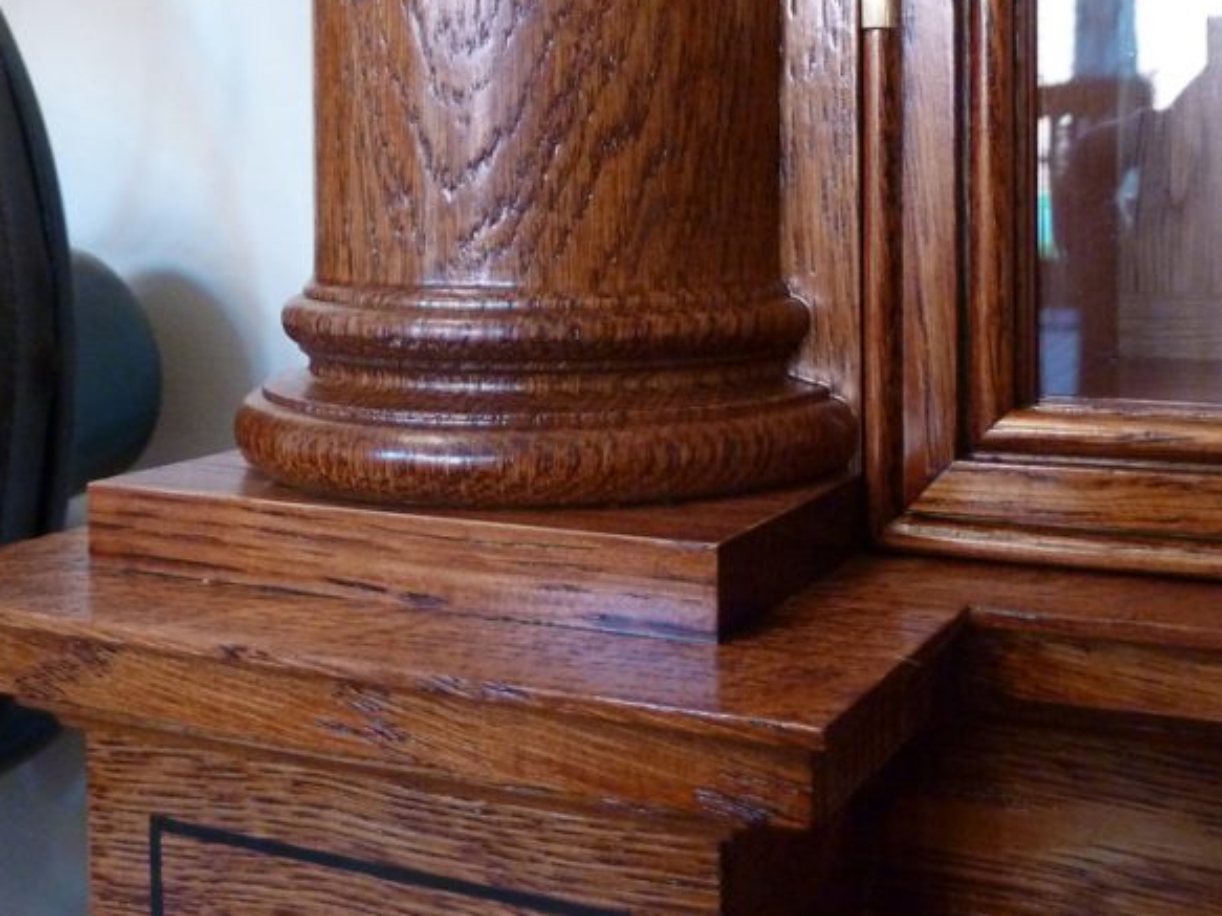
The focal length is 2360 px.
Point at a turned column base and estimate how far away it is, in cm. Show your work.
Pixel: (541, 401)
Edge pixels: (244, 401), (849, 413)
Apparent size = √((849 - 244)² + (413 - 401)²) = 605 px
Physical size ≈ 11.0 cm
Depth = focal length · physical size / apparent size = 2360 · 11.0 / 605 = 42.9 cm
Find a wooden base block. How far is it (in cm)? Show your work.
Pixel: (481, 550)
Edge pixels: (89, 525), (835, 564)
Apparent size = √((835 - 89)² + (564 - 525)²) = 747 px
Physical size ≈ 13.1 cm
Depth = focal length · physical size / apparent size = 2360 · 13.1 / 747 = 41.4 cm
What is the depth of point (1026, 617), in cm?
41.0
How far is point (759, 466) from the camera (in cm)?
43.2
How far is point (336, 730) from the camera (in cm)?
38.6
